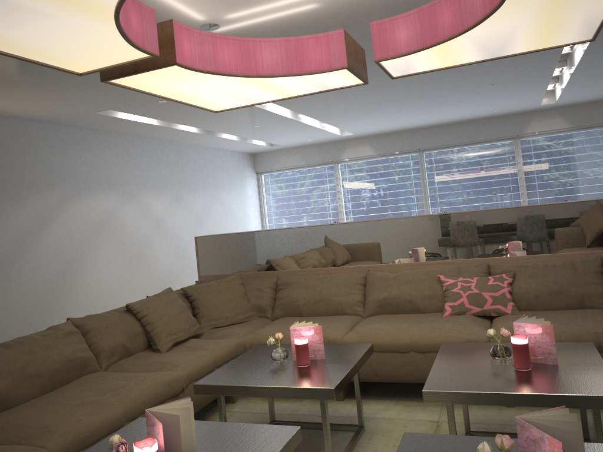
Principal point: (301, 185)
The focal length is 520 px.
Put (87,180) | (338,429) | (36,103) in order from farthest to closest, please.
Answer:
(87,180) > (36,103) > (338,429)

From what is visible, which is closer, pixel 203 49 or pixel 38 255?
pixel 203 49

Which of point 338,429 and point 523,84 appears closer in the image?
point 338,429

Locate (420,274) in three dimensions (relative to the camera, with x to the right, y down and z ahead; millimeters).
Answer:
(772, 582, 3386)

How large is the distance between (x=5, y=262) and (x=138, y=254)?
6.97ft

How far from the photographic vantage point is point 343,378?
218 centimetres

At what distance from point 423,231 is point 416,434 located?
2.18 metres

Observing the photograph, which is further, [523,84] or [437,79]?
[523,84]

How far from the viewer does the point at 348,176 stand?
10.7 m

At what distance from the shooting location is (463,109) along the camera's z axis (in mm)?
8393

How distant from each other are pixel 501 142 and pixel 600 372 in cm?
830

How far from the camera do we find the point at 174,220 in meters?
8.38

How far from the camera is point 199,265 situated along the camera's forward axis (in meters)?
4.32

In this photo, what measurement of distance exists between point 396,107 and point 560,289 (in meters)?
4.88

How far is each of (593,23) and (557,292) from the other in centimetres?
149

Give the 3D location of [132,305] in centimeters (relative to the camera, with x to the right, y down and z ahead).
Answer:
(-100, 71, 309)

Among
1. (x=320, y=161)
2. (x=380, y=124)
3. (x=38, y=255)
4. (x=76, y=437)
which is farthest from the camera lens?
(x=320, y=161)

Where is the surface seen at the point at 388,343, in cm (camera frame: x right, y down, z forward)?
(48, 88, 288)

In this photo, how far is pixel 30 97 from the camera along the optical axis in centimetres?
508

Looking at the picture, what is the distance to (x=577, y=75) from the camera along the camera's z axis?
6630mm

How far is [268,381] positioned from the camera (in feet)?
7.33

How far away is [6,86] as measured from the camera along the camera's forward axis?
15.1ft

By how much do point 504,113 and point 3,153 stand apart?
7.82m
